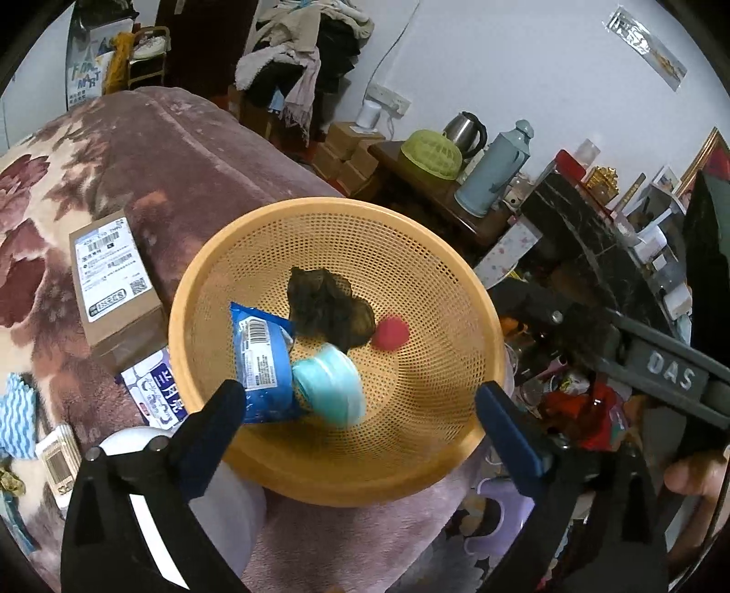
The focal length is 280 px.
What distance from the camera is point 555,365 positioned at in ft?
3.19

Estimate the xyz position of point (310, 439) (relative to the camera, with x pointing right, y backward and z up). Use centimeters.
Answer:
(-4.6, -21.8, -11.5)

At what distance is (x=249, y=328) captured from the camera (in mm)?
236

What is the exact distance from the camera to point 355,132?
1.22 metres

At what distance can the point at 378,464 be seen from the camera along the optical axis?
0.620ft

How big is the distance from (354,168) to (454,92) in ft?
2.08

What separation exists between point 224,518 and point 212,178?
44.0 centimetres

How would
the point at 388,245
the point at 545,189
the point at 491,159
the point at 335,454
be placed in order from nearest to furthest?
the point at 335,454
the point at 388,245
the point at 545,189
the point at 491,159

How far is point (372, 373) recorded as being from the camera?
0.964 ft

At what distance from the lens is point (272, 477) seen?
0.13 m

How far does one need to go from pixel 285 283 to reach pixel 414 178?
0.71 meters

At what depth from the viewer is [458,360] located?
0.26 metres

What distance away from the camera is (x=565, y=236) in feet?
1.97

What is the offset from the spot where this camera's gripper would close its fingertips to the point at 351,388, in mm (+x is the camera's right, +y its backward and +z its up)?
(-10, -90, -33)

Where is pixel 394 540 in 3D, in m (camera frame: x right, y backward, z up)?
(0.030, -0.202, -0.229)

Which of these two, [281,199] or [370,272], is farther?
[281,199]

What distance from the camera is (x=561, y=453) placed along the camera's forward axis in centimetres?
6.1

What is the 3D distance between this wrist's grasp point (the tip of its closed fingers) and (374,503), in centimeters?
8.7

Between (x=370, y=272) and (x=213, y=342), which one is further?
(x=370, y=272)

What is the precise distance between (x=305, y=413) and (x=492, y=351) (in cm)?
17.6

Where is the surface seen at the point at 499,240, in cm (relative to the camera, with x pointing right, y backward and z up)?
(40.6, -76.1, 19.5)

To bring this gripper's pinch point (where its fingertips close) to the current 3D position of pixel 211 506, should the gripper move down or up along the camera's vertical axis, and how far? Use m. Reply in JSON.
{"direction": "down", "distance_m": 0.056}

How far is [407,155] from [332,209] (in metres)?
0.79

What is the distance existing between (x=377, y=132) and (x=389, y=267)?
1.34 metres

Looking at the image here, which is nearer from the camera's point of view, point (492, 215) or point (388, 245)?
point (388, 245)

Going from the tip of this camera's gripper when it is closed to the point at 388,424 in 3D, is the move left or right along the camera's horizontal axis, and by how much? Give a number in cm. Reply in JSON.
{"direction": "right", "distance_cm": 2.3}

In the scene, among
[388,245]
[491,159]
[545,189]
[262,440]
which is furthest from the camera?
[491,159]
